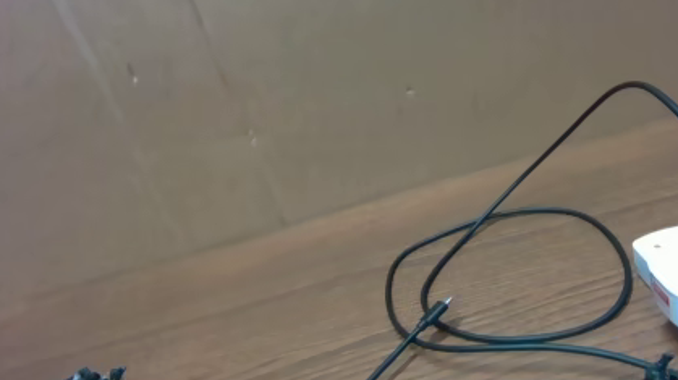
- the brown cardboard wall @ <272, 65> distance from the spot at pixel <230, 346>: 12.1 inches
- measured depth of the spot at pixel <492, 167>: 24.0 inches
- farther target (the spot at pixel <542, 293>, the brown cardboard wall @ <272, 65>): The brown cardboard wall @ <272, 65>
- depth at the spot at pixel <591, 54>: 21.9 inches
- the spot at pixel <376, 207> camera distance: 24.5 inches
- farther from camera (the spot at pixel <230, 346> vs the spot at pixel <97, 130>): The spot at pixel <97, 130>
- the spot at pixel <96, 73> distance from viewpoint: 24.3 inches
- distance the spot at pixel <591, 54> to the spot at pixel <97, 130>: 22.5 inches
